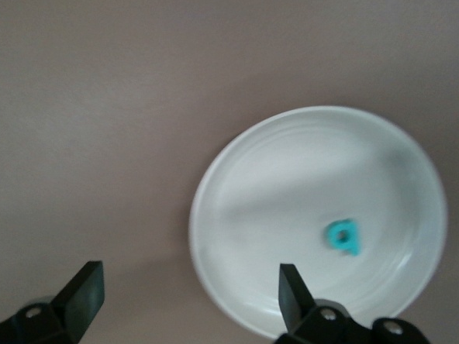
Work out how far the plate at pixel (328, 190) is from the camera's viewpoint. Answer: 25.2cm
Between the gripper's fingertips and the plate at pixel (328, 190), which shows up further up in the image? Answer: the plate at pixel (328, 190)
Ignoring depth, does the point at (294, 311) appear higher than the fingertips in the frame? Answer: no
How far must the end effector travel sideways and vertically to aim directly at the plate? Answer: right 10.8cm, then up 2.4cm
